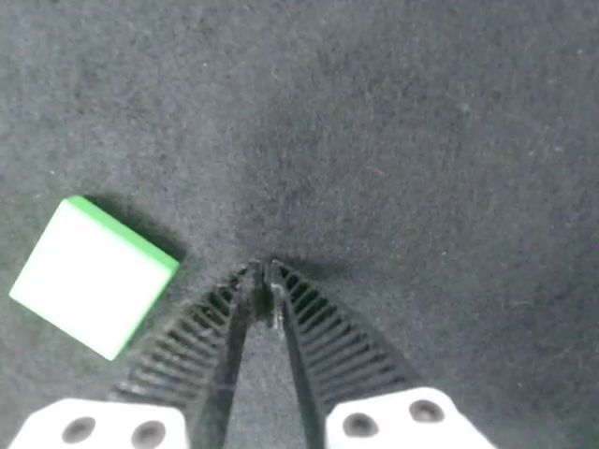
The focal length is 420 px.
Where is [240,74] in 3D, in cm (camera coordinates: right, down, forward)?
(-1.4, -3.8, 11.3)

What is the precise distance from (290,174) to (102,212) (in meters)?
0.054

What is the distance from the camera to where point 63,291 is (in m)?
0.120

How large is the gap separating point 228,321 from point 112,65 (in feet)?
0.248

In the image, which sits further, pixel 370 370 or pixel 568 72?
pixel 568 72

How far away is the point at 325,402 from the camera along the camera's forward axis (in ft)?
0.260

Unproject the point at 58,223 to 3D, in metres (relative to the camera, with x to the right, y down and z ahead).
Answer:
(-0.064, 0.001, 0.116)

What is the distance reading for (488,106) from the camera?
0.111 metres

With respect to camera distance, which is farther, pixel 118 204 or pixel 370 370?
pixel 118 204

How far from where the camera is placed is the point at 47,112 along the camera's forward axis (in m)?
0.119

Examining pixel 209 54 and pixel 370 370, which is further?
pixel 209 54

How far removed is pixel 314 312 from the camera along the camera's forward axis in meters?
0.102

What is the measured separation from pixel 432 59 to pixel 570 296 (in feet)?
0.249

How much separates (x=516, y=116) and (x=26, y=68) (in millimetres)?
133

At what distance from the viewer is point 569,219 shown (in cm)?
11.6

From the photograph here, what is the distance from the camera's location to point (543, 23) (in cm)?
10.6

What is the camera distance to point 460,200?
116mm

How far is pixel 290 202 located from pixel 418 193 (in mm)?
35

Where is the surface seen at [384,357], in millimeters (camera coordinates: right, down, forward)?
(19, 29, 88)

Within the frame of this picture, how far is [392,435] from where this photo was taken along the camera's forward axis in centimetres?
7.0

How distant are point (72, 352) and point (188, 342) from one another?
0.213 ft
